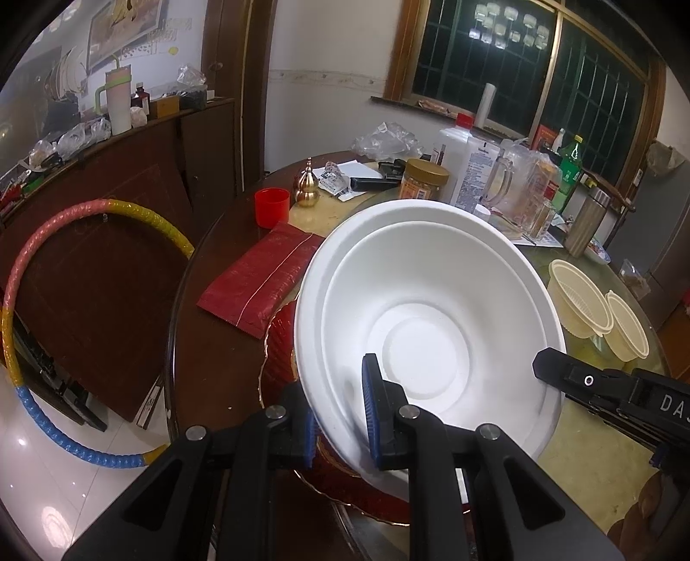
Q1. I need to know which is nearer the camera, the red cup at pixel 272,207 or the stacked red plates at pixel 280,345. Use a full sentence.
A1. Comparing how far the red cup at pixel 272,207 and the stacked red plates at pixel 280,345 are from the camera, the nearer is the stacked red plates.

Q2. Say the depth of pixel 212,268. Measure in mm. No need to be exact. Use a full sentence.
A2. The image puts pixel 212,268 at a depth of 304mm.

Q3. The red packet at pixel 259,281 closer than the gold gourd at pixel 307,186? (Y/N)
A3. Y

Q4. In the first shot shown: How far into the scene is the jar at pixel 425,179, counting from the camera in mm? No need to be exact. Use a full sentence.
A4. The jar at pixel 425,179 has a depth from the camera of 353mm.

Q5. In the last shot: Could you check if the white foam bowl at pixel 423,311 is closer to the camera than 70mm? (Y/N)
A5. N

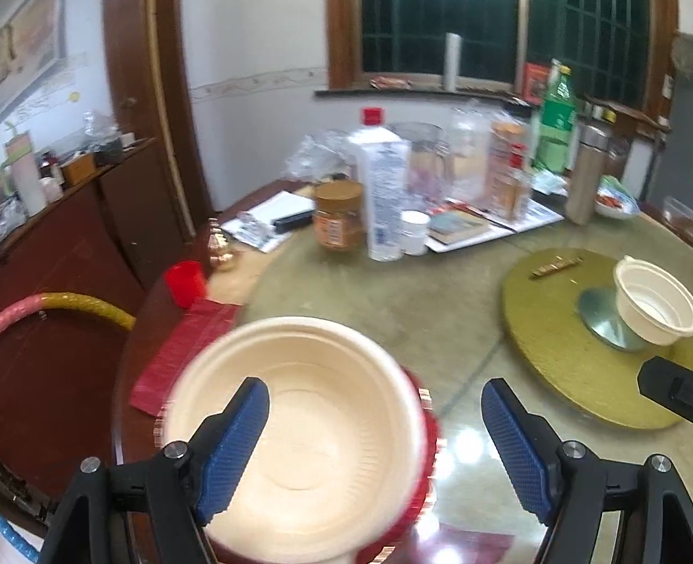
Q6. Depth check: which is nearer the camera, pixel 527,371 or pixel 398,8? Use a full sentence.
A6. Pixel 527,371 and pixel 398,8 differ in depth, and the closer of them is pixel 527,371.

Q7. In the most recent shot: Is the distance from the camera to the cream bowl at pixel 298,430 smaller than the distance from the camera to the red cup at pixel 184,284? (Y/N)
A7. Y

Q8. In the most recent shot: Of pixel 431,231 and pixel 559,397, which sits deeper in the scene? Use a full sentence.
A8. Ranking pixel 431,231 and pixel 559,397 by depth, the farther comes out as pixel 431,231.

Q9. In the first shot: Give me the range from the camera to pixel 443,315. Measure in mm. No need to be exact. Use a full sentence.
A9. The distance from the camera to pixel 443,315 is 164mm.

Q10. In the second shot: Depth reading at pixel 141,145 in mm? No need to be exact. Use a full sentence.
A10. The camera is separated from pixel 141,145 by 1099mm.

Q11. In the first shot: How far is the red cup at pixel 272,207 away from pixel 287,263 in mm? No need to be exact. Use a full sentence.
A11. The segment joining the red cup at pixel 272,207 and pixel 287,263 has a length of 106mm.

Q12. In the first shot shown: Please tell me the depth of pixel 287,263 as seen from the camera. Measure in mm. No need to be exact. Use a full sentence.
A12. The z-distance from the camera to pixel 287,263 is 305mm.

